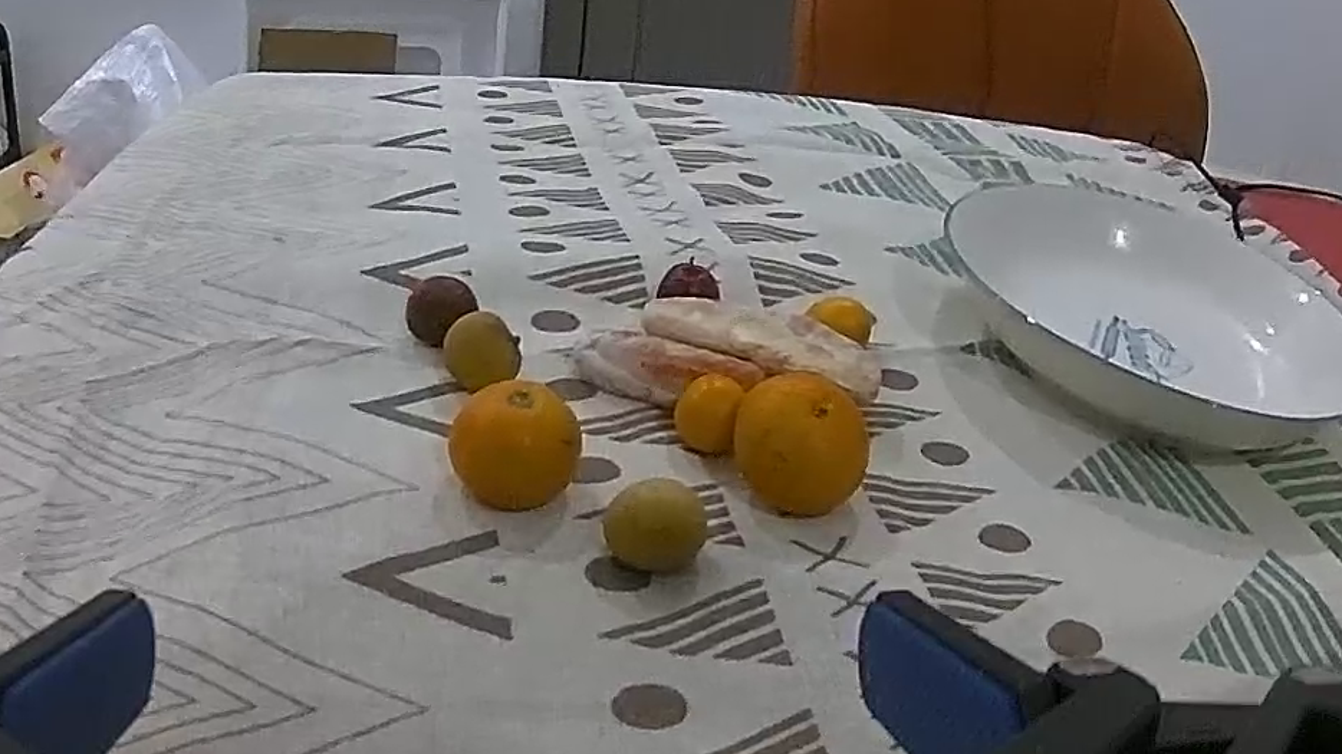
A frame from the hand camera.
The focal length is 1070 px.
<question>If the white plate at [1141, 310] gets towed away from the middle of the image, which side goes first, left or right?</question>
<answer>Right</answer>
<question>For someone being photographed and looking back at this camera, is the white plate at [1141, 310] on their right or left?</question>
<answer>Left</answer>
